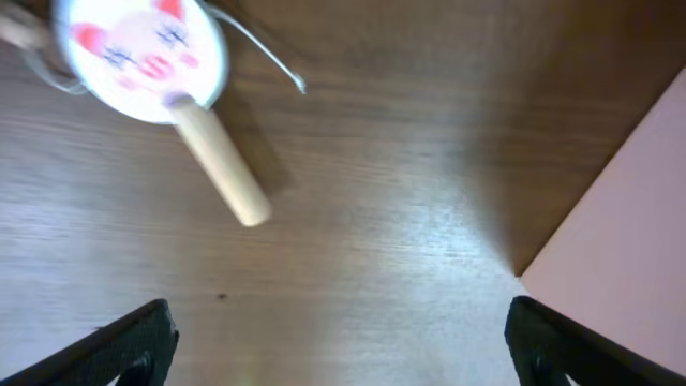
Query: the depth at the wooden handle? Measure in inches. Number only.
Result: 5.1
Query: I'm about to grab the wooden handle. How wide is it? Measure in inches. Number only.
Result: 0.6
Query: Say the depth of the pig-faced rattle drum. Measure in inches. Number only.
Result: 4.5
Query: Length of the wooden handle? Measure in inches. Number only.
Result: 2.4
